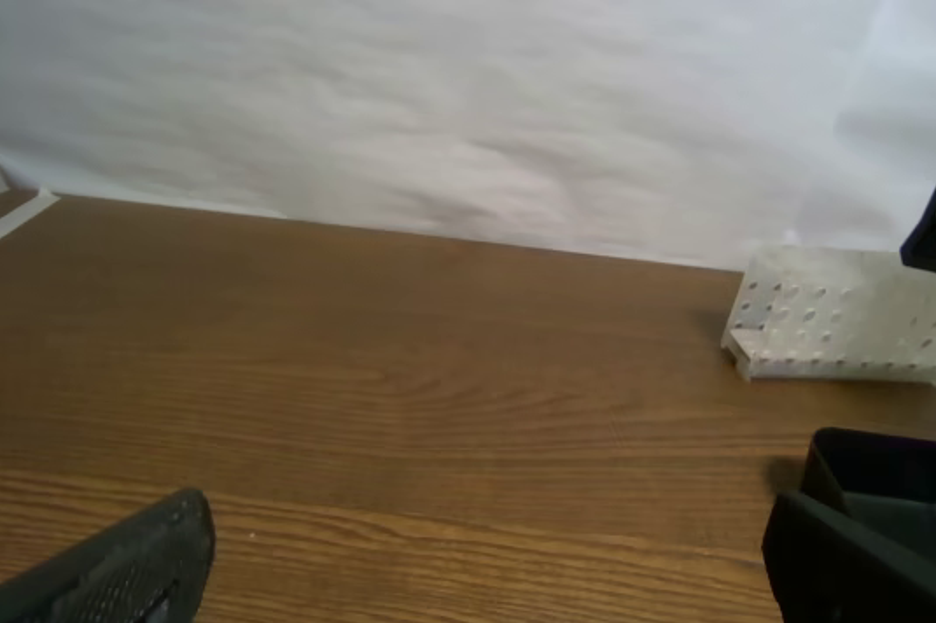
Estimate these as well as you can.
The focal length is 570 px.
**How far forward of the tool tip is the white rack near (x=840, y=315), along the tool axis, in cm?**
34.0

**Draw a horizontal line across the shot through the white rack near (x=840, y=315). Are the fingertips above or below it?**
Below.

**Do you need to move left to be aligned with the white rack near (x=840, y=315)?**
No.

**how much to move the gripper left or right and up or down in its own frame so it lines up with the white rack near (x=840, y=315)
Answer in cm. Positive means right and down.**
25.6, 12.2

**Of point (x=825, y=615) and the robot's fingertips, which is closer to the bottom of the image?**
Point (x=825, y=615).

